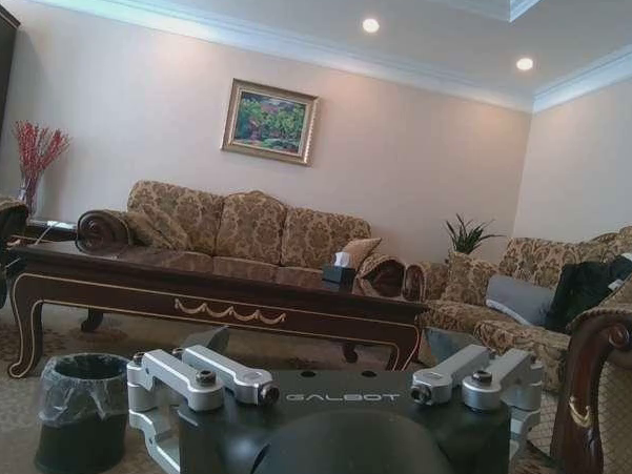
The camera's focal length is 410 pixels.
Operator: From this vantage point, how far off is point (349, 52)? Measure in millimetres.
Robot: 3862 mm.
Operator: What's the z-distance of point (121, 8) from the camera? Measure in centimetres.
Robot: 348.8 cm.
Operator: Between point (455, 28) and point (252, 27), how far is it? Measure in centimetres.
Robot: 174.3 cm.
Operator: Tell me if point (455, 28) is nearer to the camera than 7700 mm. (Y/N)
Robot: Y.
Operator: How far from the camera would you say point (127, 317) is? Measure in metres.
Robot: 2.526 m.
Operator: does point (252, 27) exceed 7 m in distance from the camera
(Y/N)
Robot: N.
